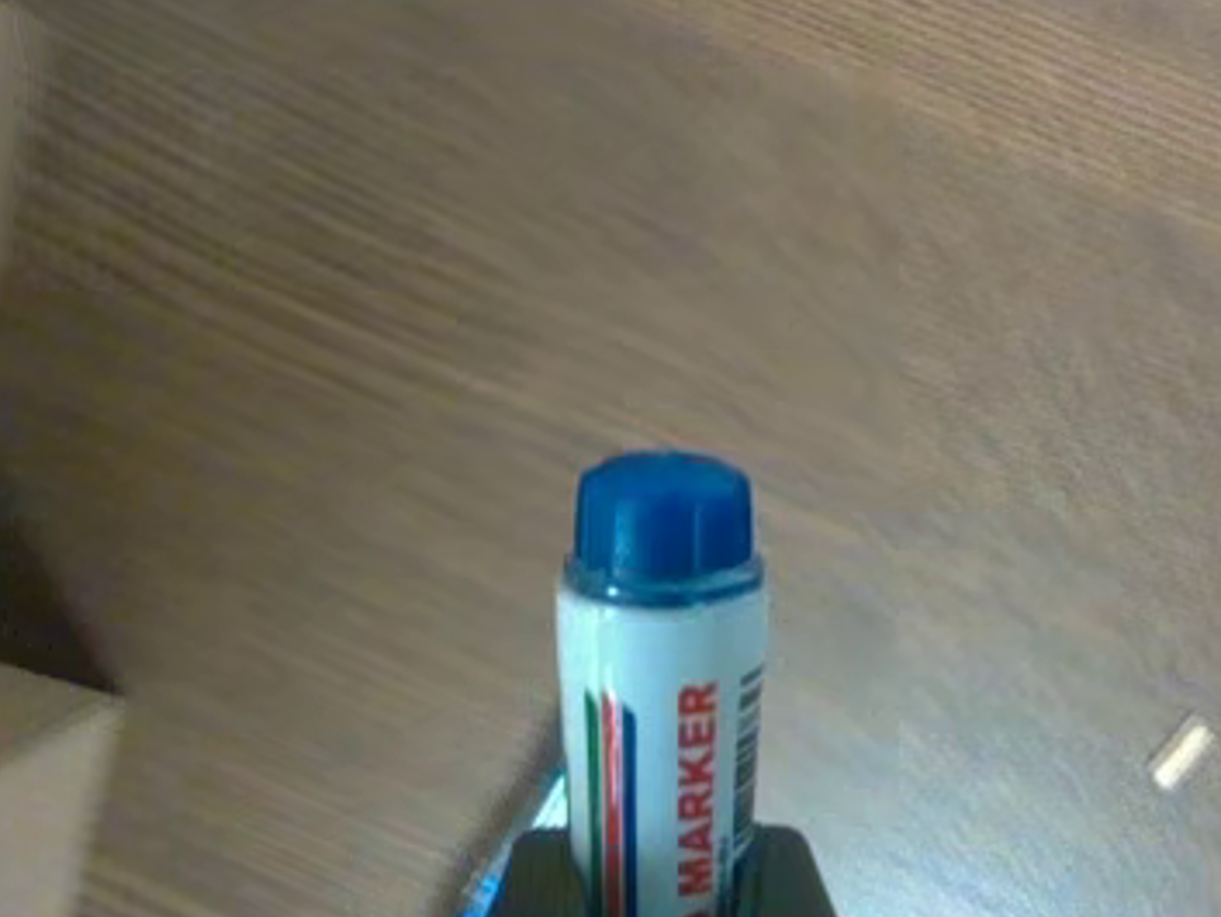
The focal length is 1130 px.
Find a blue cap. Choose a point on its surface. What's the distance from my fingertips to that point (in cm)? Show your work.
Where the fingertips would meet: at (665, 879), depth: about 9.5 cm
Blue cap: at (665, 503), depth: about 7.6 cm
Ahead = object depth - fingertip depth = 7.6 - 9.5 = -1.9 cm
Right of the fingertips: about 0.0 cm
Down from the fingertips: about -3.2 cm
Distance = sqrt(ahead^2 + right^2 + down^2) = sqrt((-1.9)^2 + 0.0^2 + (-3.2)^2) = 3.7 cm
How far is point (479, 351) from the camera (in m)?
0.26
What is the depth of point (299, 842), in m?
0.27
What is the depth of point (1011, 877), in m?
0.27
